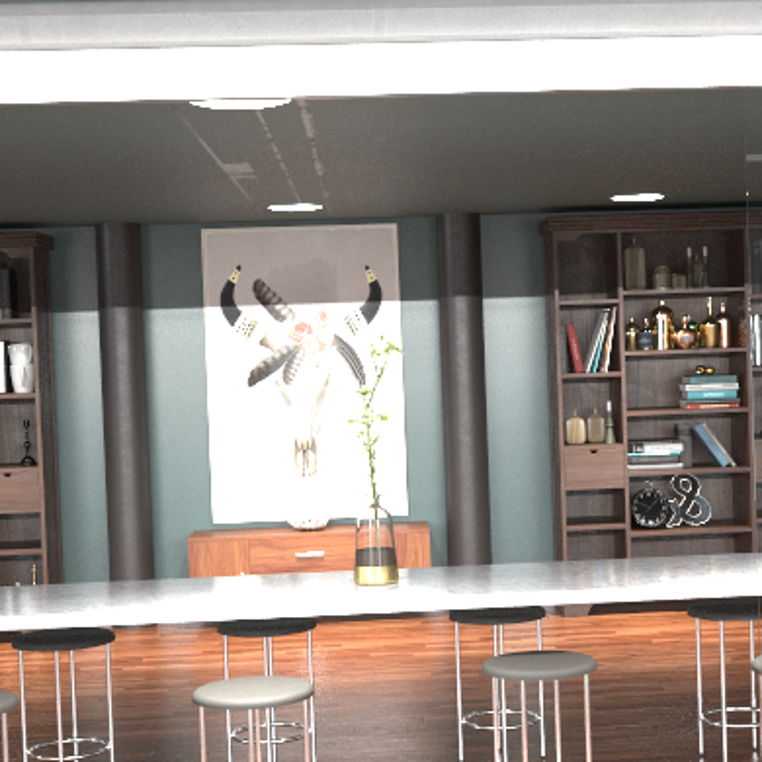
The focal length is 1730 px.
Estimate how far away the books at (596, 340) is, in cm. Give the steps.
Edge pixels: (610, 307), (592, 373)
Real size ~ 34.6 cm
Apparent size = sqrt((610 - 592)**2 + (373 - 307)**2) = 68 px
Distance = focal length * real size / apparent size = 1730 * 34.6 / 68 = 880.3 cm
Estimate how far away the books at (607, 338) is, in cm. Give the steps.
Edge pixels: (613, 308), (598, 372)
Real size ~ 33.4 cm
Apparent size = sqrt((613 - 598)**2 + (372 - 308)**2) = 66 px
Distance = focal length * real size / apparent size = 1730 * 33.4 / 66 = 875.5 cm
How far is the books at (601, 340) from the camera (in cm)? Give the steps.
Edge pixels: (611, 307), (595, 373)
Real size ~ 34.2 cm
Apparent size = sqrt((611 - 595)**2 + (373 - 307)**2) = 68 px
Distance = focal length * real size / apparent size = 1730 * 34.2 / 68 = 870.1 cm
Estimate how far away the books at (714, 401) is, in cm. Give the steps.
Edge pixels: (679, 406), (740, 399)
Real size ~ 30.8 cm
Apparent size = sqrt((740 - 679)**2 + (406 - 399)**2) = 61 px
Distance = focal length * real size / apparent size = 1730 * 30.8 / 61 = 873.5 cm
